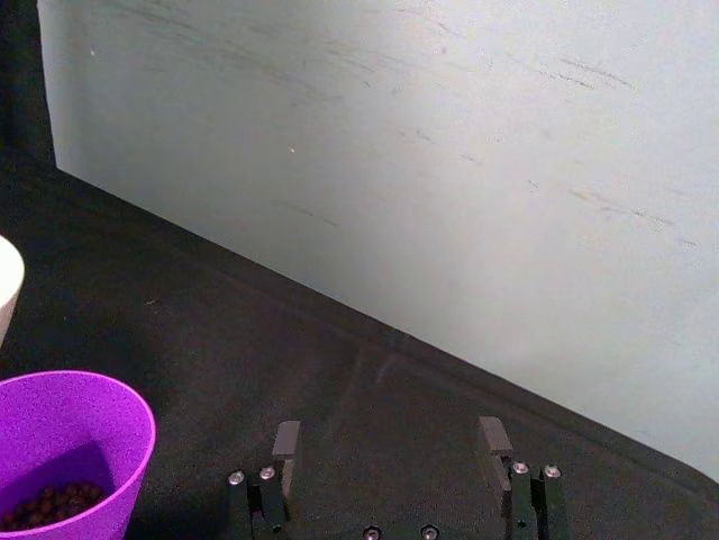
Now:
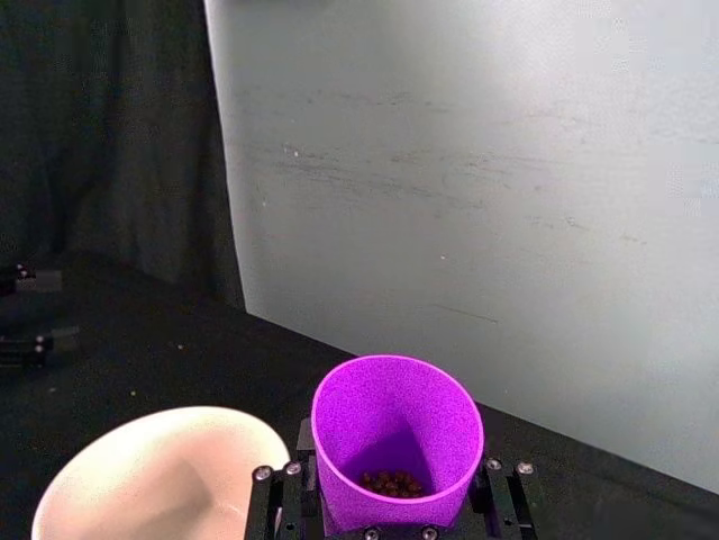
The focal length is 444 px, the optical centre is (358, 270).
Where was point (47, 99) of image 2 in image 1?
out of view
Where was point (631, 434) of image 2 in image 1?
[437, 341]
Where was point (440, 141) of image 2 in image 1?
[307, 18]
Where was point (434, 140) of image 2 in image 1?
[300, 15]
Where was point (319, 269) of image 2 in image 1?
[155, 145]
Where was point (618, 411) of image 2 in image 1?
[430, 319]
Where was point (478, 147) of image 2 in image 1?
[344, 34]
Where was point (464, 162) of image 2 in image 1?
[328, 48]
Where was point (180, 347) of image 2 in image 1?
out of view
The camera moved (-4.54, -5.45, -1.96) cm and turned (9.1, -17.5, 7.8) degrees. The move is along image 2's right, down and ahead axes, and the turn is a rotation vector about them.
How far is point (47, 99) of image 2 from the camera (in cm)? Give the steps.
In image 1: out of view, so can't triangulate
Estimated depth ≈ 75.8 cm
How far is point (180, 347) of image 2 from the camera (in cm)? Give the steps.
In image 1: out of view, so can't triangulate
Estimated depth ≈ 52.7 cm
